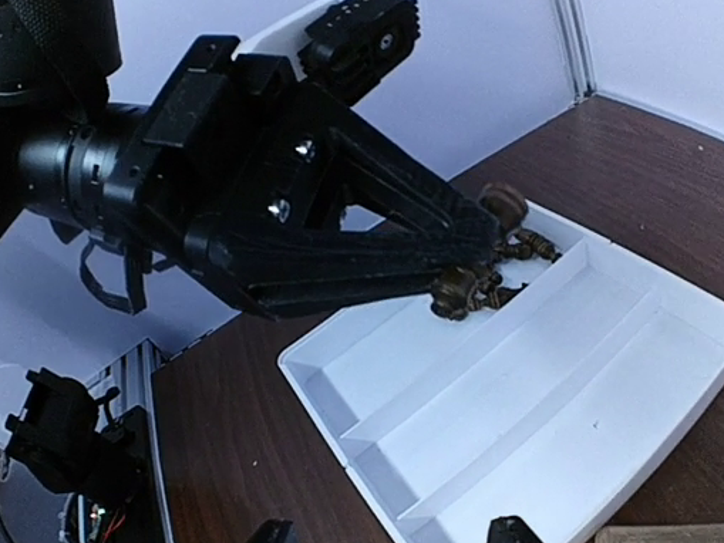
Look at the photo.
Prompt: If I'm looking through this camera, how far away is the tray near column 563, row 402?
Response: 30.9 cm

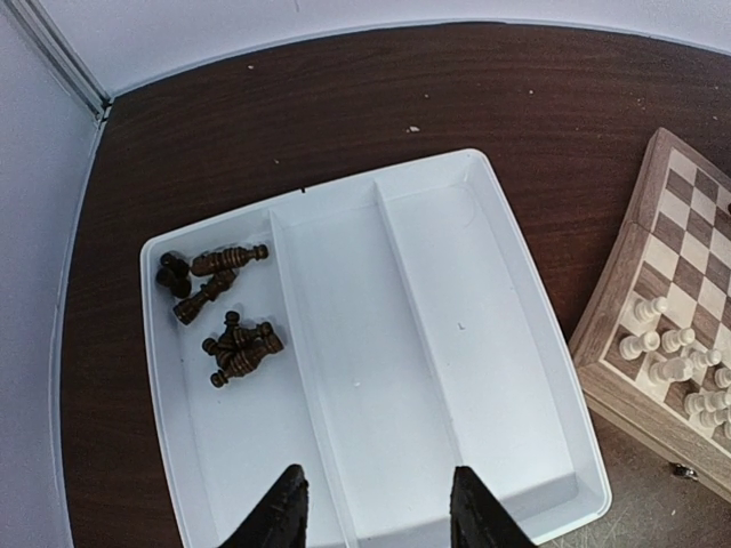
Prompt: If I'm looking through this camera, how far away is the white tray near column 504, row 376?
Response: 25.0 cm

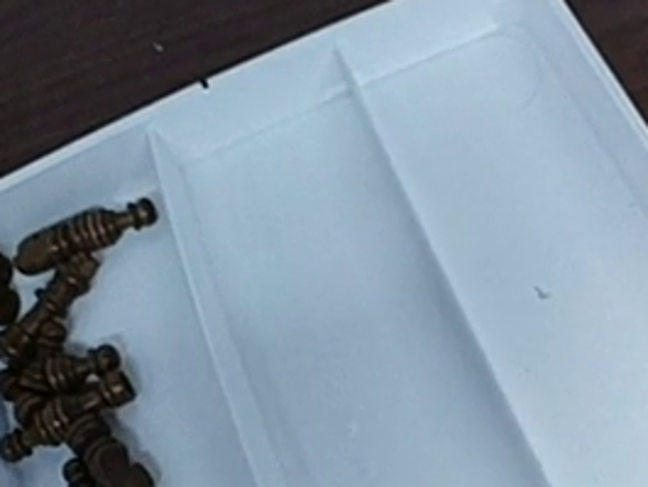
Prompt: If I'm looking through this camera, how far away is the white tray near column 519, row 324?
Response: 27.9 cm

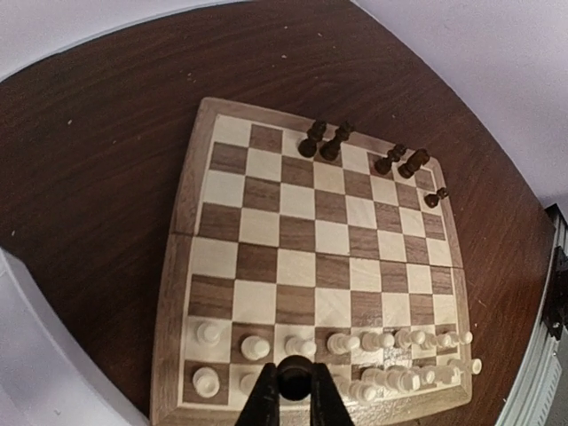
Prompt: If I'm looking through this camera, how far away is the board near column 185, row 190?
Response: 22.0 cm

